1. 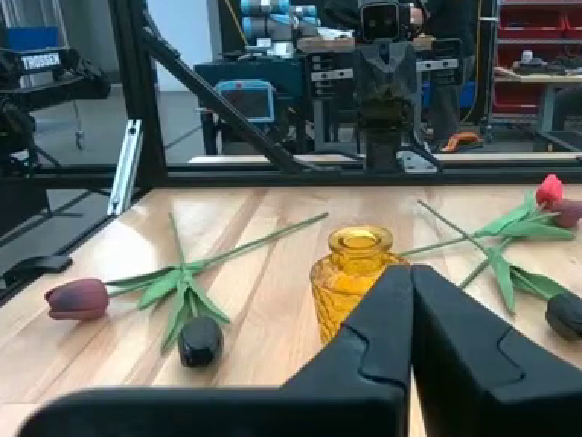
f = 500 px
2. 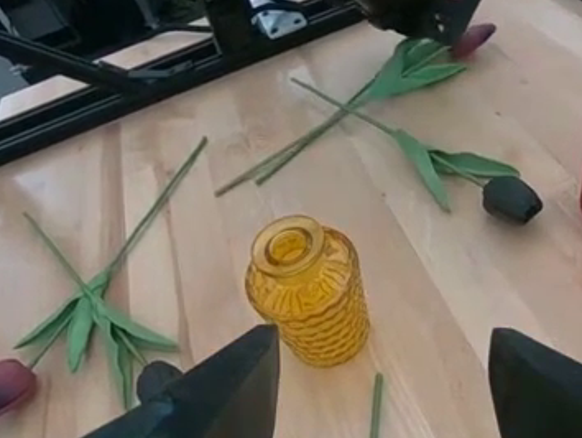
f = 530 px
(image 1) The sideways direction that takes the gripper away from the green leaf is right.
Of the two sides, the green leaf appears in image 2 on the right.
